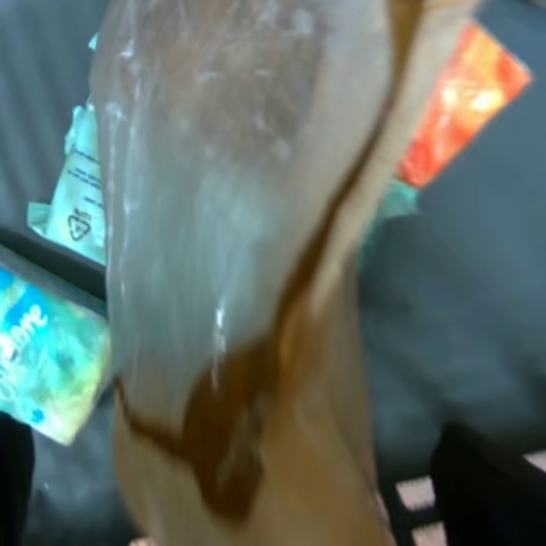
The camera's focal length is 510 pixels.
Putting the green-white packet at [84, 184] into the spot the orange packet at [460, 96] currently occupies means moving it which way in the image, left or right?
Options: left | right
right
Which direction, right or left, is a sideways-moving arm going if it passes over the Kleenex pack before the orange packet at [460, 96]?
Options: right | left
right
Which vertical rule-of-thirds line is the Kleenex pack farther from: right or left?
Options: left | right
right
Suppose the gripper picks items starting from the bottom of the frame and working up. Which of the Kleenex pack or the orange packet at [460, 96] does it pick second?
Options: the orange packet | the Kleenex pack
the orange packet
